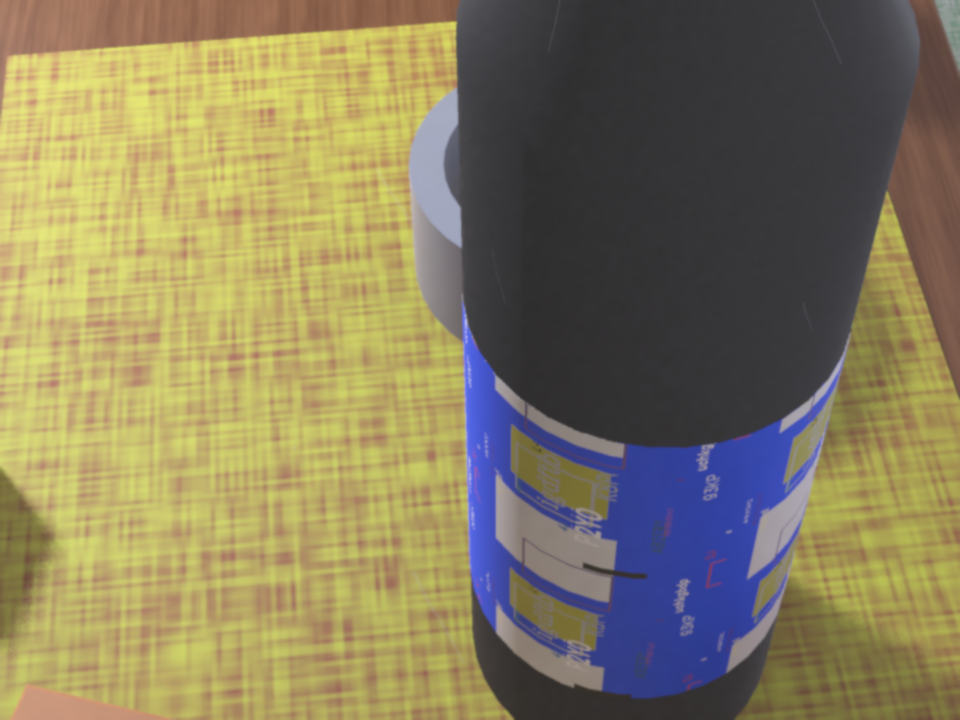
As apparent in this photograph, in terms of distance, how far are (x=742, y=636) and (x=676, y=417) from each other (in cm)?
11.3

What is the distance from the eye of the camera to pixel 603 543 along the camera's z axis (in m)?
0.39

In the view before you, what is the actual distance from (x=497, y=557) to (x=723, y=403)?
0.10 m

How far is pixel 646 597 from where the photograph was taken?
1.341 feet

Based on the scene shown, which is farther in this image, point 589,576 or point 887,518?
point 887,518

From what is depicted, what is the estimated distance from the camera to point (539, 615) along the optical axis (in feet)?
1.42

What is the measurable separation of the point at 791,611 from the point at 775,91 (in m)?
0.25

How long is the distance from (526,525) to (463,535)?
4.96 inches

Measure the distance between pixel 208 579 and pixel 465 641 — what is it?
0.08 meters

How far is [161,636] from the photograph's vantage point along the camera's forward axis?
50.8 cm

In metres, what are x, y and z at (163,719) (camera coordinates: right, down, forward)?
(-0.083, 0.094, 0.447)

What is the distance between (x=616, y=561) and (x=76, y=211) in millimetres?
297

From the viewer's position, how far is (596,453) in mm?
366

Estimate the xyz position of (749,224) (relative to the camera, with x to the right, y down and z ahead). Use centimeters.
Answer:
(4.8, -2.4, 30.6)

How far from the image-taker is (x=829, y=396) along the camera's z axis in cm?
38.2

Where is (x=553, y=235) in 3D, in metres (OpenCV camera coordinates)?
(0.014, -0.023, 0.319)

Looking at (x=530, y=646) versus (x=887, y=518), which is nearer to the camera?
(x=530, y=646)

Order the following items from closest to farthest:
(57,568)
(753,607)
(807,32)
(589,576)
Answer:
1. (807,32)
2. (589,576)
3. (753,607)
4. (57,568)

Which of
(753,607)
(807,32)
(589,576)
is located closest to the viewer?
(807,32)

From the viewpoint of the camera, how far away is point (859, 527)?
529 mm

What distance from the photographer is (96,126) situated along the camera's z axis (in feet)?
2.10

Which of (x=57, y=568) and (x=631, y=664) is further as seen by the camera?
(x=57, y=568)

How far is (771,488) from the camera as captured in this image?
0.39 metres
